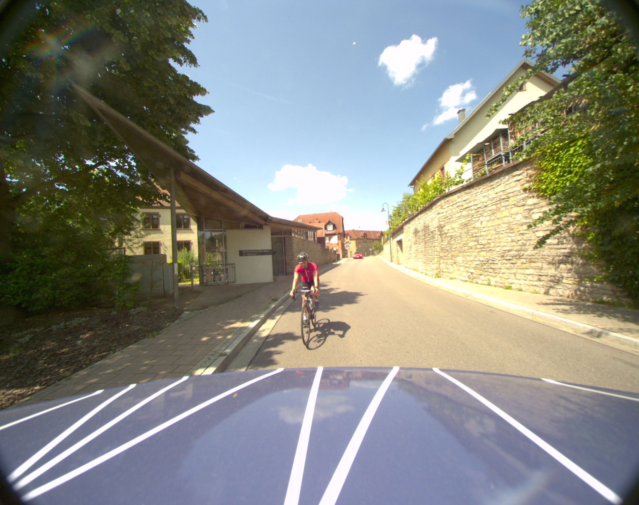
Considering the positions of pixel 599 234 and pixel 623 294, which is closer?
pixel 623 294

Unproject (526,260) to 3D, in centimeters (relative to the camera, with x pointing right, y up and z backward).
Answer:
(625, -15, -683)

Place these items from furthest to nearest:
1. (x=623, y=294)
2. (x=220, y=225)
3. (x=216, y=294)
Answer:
(x=220, y=225)
(x=216, y=294)
(x=623, y=294)

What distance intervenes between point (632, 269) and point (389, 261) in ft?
83.3

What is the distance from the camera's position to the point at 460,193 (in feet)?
31.0

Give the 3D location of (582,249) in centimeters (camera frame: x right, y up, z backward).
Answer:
(637, 13, -546)

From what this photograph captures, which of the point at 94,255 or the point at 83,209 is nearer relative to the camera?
the point at 94,255

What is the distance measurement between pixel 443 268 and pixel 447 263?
0.41 m

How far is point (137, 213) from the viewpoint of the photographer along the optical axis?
11098mm

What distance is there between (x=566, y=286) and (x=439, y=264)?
17.6 ft

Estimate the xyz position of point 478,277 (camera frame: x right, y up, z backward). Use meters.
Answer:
(6.10, -0.85, -8.69)

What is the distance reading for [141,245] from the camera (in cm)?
2482

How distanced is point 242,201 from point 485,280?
9.68 metres

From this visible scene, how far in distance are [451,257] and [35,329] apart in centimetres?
1356

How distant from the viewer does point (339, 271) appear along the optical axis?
19.3m

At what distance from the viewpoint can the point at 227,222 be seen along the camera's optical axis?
12002 millimetres

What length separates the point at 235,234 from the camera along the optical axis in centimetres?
1190

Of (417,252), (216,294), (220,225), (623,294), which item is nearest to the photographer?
(623,294)

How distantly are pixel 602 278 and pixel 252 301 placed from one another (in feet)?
30.1

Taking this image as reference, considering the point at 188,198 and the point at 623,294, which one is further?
the point at 188,198

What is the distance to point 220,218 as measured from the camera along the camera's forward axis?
11523 mm

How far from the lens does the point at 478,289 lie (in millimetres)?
8469

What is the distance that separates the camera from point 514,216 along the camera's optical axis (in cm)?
720
